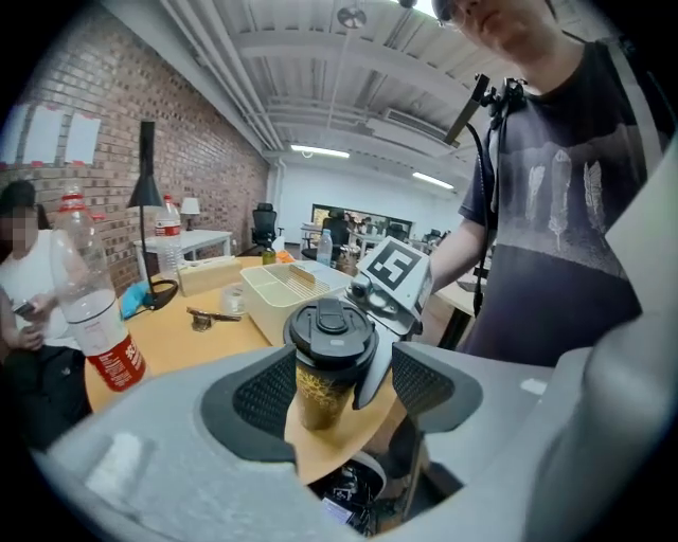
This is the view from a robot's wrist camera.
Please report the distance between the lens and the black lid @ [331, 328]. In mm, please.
I'd say 126 millimetres.
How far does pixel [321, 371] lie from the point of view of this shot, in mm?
Estimated at 110 millimetres.
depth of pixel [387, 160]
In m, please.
Maybe 3.97 metres.
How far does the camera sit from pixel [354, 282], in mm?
194 millimetres.
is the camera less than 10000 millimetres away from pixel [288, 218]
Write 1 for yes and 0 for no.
1
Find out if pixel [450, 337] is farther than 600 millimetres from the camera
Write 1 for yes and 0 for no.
1
